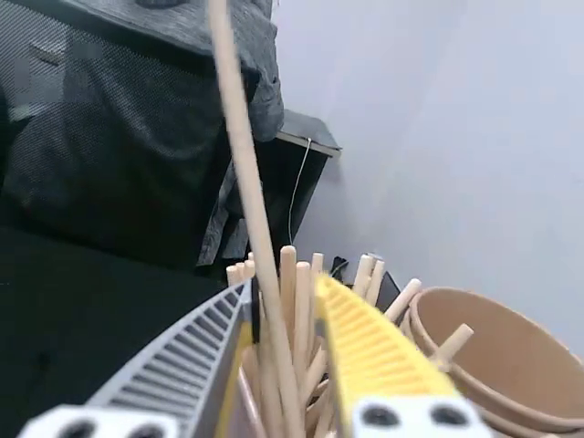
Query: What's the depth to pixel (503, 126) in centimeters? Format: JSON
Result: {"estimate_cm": 110.0}
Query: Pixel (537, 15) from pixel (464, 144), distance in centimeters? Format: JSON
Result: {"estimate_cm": 36.9}
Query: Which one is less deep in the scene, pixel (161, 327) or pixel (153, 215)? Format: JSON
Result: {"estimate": "pixel (161, 327)"}
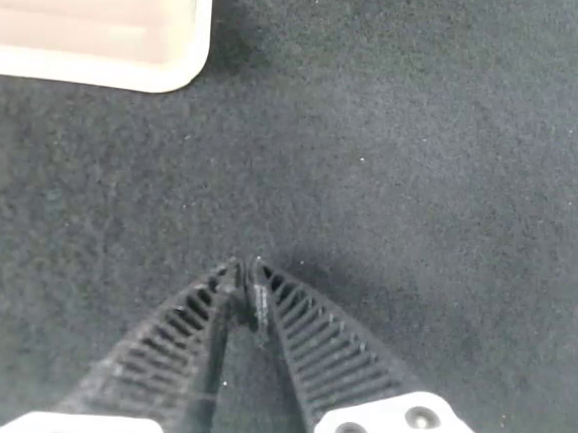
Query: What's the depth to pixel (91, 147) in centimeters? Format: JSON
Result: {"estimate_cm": 13.7}
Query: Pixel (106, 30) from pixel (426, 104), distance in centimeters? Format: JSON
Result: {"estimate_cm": 10.5}
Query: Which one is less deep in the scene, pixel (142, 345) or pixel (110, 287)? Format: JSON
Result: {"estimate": "pixel (142, 345)"}
